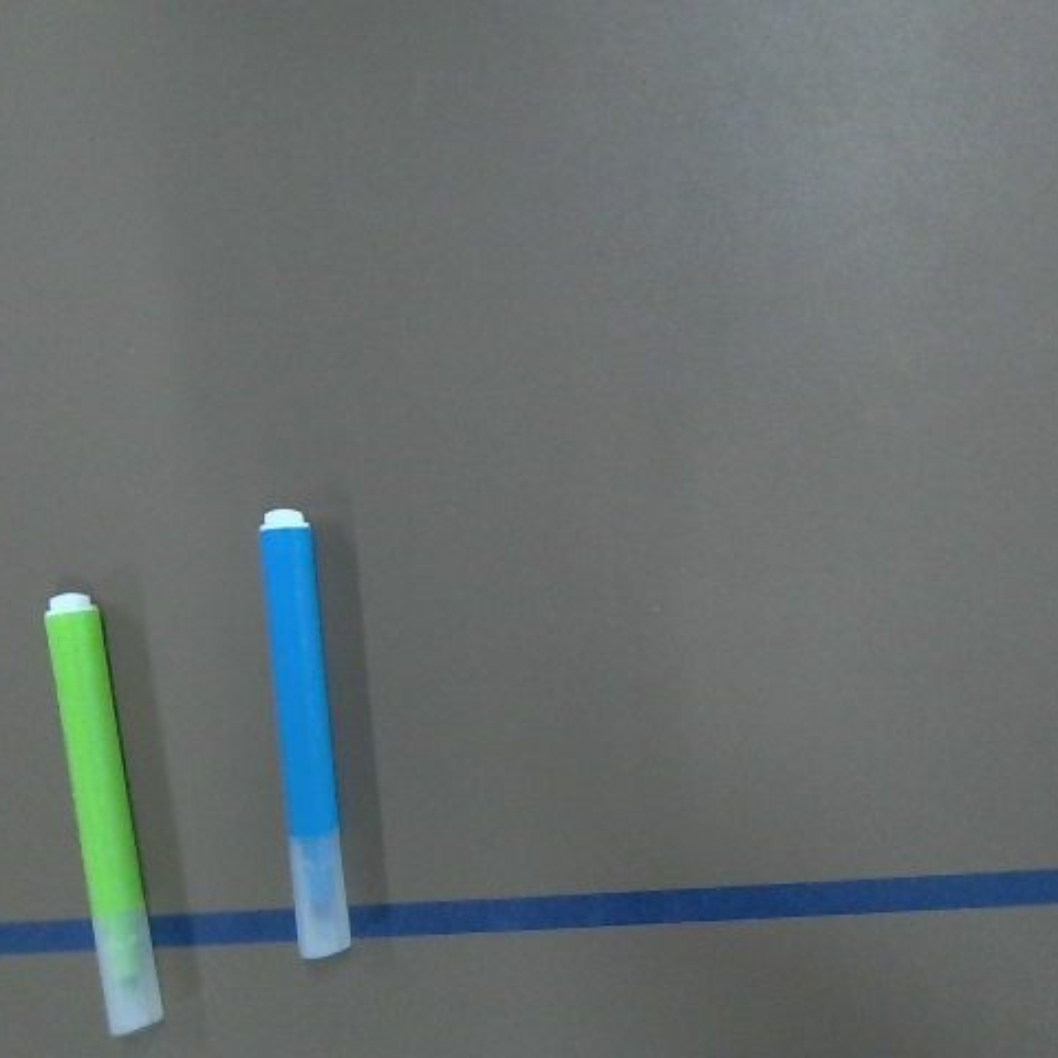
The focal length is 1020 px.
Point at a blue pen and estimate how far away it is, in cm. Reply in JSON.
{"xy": [285, 538], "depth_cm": 30.8}
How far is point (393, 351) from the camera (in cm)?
32.2
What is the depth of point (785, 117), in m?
0.314
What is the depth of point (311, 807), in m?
0.302
